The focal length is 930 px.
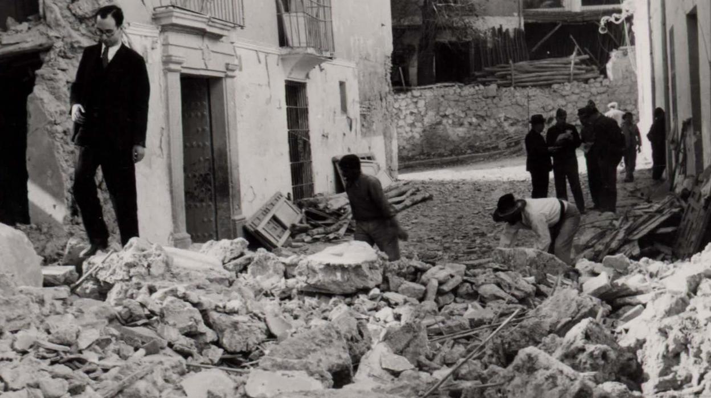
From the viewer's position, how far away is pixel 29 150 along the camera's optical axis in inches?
375

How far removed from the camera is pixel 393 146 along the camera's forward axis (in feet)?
72.3

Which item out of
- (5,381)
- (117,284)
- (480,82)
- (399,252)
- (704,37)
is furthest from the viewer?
(480,82)

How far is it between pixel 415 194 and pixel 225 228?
5981 mm

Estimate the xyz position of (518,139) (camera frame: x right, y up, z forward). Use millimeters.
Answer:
(5135, 1873, 29391)

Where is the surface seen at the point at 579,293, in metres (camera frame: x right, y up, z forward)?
(1.75, -0.74, 7.29)

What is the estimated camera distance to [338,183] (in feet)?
59.1

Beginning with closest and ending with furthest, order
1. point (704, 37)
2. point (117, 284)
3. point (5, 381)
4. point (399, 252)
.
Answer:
point (5, 381)
point (117, 284)
point (399, 252)
point (704, 37)

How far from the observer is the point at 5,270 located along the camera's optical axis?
5.70 m

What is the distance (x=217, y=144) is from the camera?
525 inches

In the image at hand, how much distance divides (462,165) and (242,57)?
1398cm

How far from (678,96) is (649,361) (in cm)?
1064

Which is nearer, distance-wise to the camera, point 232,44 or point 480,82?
point 232,44

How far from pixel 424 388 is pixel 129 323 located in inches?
74.3

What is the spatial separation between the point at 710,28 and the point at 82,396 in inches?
361

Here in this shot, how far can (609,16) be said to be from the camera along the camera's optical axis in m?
32.3

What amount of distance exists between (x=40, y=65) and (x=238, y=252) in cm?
339

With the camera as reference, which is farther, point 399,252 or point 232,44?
point 232,44

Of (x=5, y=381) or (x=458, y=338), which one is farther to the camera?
(x=458, y=338)

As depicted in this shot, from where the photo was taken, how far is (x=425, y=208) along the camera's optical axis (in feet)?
57.1

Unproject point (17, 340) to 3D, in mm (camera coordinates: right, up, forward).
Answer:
(-1792, -752, 4961)

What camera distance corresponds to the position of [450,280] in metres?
7.72

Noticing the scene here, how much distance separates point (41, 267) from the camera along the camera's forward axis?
643 centimetres
